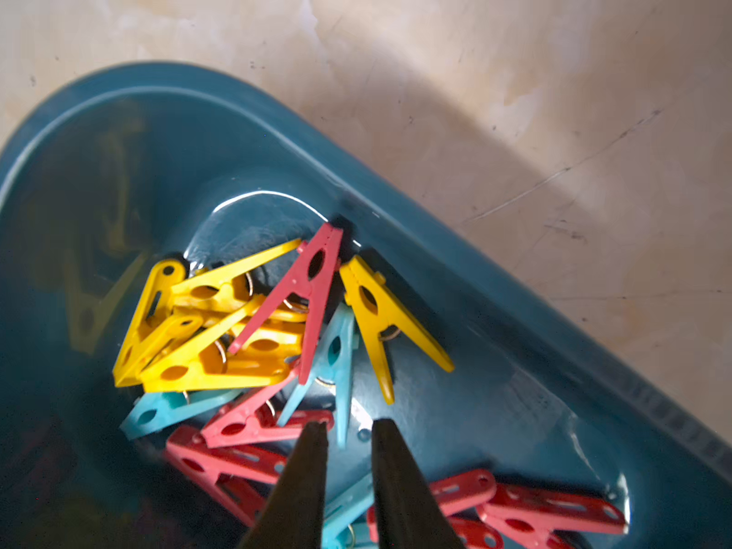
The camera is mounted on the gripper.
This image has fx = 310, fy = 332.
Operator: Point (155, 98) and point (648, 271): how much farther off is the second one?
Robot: about 6 cm
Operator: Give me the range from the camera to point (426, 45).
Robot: about 12 cm
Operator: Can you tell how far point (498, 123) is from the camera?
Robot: about 12 cm
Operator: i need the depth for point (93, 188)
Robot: about 8 cm
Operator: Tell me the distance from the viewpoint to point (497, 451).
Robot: about 14 cm
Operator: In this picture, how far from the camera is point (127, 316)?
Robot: about 13 cm
